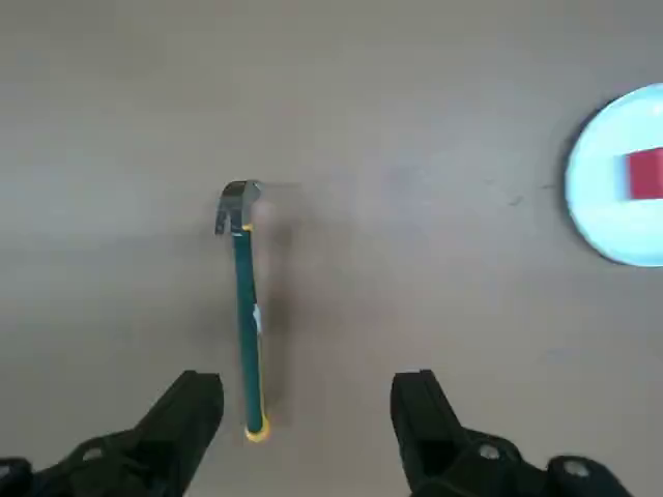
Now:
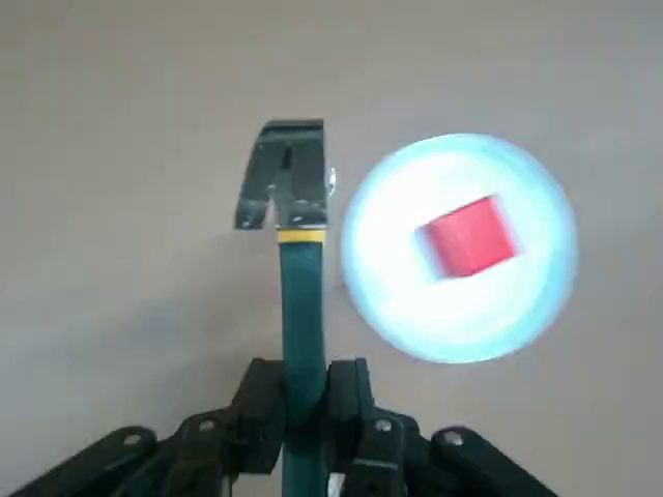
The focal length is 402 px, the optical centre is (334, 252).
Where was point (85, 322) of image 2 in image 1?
[361, 165]
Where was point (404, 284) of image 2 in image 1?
[600, 195]
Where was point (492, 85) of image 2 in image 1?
out of view
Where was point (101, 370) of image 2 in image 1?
[364, 202]
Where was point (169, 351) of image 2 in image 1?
[414, 201]
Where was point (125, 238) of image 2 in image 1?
[403, 110]
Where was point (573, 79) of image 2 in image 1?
out of view
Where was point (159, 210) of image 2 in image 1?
[432, 94]
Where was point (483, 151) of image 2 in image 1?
out of view
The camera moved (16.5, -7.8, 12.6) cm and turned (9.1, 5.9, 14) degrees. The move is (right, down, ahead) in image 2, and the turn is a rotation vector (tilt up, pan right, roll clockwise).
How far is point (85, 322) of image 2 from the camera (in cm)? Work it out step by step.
Same point in image 1: (361, 165)
Lens distortion: small
Without the rotation = (361, 165) rotated by (-9.1, -5.9, -14) degrees = (306, 231)
Parallax in x = 306 − 85 = 221 px
Pixels from centre = 306 − 334 = -28 px
Depth = (focal length × move right − pixels from centre × move ahead) ÷ parallax = (402 × 16.5 − (-28) × 12.6) ÷ 221 = (6633 − (-352.8)) ÷ 221 = 6985.8 ÷ 221 = 31.6 cm
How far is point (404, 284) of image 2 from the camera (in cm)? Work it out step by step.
Same point in image 1: (600, 195)
Lens distortion: small
Without the rotation = (600, 195) rotated by (-9.1, -5.9, -14) degrees = (528, 207)
Parallax in x = 528 − 404 = 124 px
Pixels from centre = 528 − 334 = 194 px
Depth = (focal length × move right − pixels from centre × move ahead) ÷ parallax = (402 × 16.5 − 194 × 12.6) ÷ 124 = (6633 − 2444.4) ÷ 124 = 4188.6 ÷ 124 = 33.8 cm
